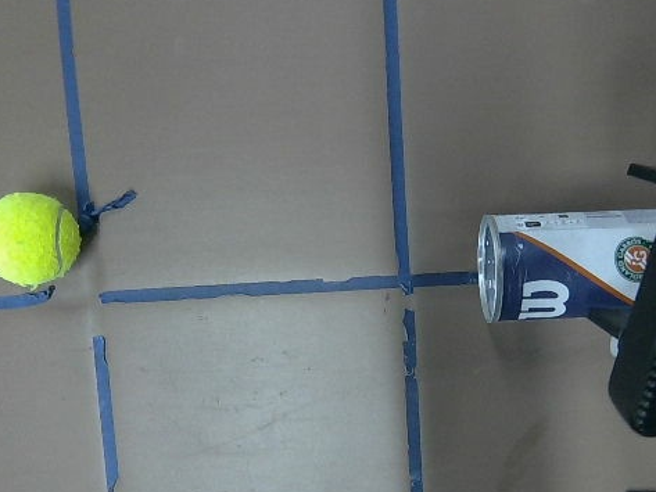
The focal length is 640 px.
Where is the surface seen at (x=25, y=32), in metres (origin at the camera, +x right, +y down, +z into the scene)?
(-0.222, -0.157, 0.498)

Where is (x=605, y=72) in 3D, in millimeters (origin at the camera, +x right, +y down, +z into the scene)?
(204, -128, 465)

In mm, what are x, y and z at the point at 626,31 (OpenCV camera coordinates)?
(218, -157, 462)

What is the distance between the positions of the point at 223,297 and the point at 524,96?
10.71 inches

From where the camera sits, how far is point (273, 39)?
0.484 m

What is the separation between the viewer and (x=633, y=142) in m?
0.466

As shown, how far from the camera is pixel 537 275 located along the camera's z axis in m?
0.404

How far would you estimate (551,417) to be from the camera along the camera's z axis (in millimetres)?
483

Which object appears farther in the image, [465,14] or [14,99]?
[14,99]

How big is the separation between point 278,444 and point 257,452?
18 millimetres

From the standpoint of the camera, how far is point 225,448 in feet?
1.658

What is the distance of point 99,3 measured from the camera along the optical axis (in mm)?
492

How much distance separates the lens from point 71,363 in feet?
1.677

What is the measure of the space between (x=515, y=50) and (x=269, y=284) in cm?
25.3

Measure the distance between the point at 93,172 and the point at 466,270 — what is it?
291mm

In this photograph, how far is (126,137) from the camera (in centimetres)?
49.7

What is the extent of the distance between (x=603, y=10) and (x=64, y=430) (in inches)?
20.48

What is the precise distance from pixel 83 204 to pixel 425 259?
261 millimetres

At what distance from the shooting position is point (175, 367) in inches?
19.87
